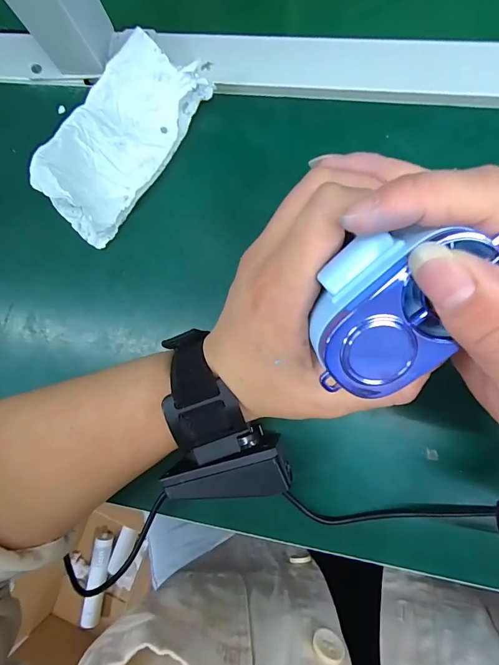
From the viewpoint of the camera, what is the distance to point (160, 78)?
25.0 centimetres

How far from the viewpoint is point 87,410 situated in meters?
0.179

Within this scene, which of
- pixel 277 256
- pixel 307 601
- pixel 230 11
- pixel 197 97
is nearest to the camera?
pixel 277 256

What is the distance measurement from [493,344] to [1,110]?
0.369 metres

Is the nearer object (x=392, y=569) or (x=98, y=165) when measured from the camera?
(x=392, y=569)

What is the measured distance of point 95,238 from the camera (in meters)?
0.253

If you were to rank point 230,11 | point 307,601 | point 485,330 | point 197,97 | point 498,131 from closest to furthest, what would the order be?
point 485,330 < point 307,601 < point 498,131 < point 197,97 < point 230,11

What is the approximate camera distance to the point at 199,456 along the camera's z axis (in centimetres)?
19.0

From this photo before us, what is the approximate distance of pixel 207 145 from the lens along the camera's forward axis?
260 mm

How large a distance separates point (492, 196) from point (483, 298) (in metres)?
0.031

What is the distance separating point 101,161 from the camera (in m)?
0.256

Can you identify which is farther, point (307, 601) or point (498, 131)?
point (498, 131)

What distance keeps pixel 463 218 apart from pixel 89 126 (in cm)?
26.2

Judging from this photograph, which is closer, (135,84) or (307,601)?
(307,601)

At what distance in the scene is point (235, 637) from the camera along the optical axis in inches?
6.52

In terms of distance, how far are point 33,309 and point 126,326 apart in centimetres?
7.2

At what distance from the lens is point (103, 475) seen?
180 mm

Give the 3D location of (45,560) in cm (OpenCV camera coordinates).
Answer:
(-11.0, 12.4, 19.2)

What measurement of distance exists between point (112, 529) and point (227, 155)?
104.4cm

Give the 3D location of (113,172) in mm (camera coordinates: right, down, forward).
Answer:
(-98, -115, 256)

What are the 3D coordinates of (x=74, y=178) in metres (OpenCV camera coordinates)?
(-0.121, -0.107, 0.246)

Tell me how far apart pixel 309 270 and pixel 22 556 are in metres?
0.203

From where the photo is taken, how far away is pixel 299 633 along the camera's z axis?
172 mm
